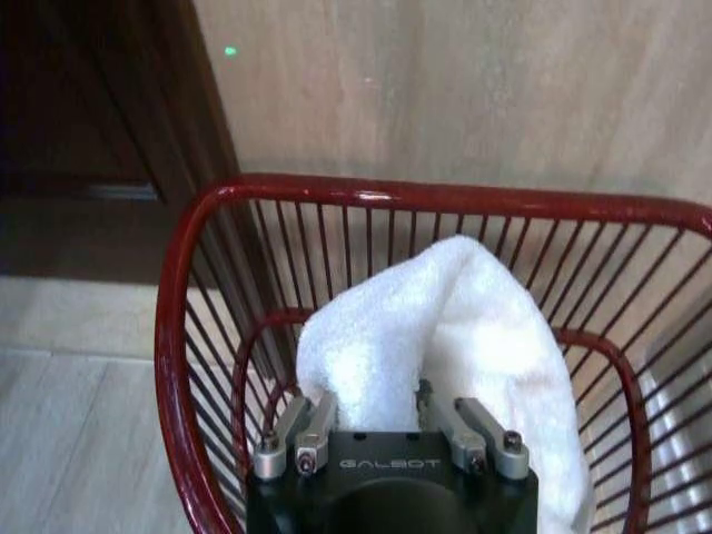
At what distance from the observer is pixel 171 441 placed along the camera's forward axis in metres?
0.197

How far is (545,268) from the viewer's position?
0.342 meters

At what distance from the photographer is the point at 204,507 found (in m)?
0.183

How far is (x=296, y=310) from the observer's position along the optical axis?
1.382ft
